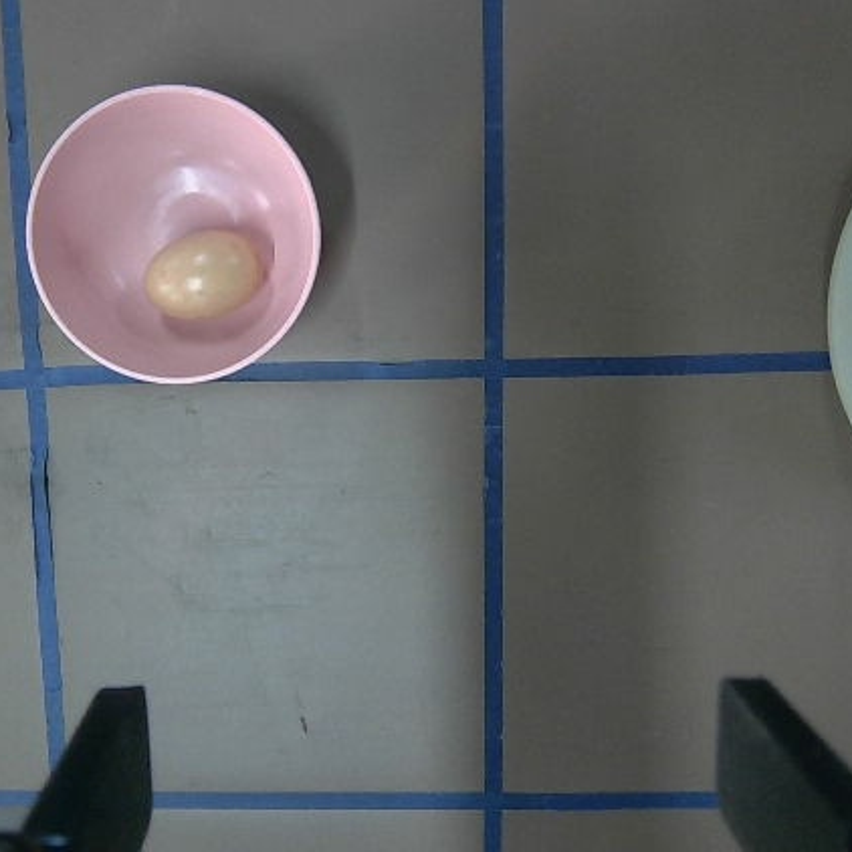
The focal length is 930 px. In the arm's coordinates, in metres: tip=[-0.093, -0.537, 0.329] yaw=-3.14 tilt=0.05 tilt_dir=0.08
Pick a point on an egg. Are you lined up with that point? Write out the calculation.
Egg: at (204, 271)
Going straight down, the gripper lands at: (405, 411)
Offset right in the picture ~ -0.096 m
Offset up in the picture ~ 0.074 m
Picture right, in the arm's axes = (cos(yaw), sin(yaw)) = (cos(-3.14), sin(-3.14)) = (-1.000, -0.002)
Picture up, in the arm's axes = (-sin(yaw), cos(yaw)) = (0.002, -1.000)
Move = offset right * picture right + offset up * picture up = -0.096 * (-1.000, -0.002) + 0.074 * (0.002, -1.000) = (0.096, -0.074) m
Target = tip + move = (-0.093, -0.537) + (0.096, -0.074) = (0.003, -0.611) m
Distance to move = sqrt(0.096**2 + (-0.074)**2) = 0.121 m
Lined up (within 0.02 m)? 0.121 >= 0.02, so no
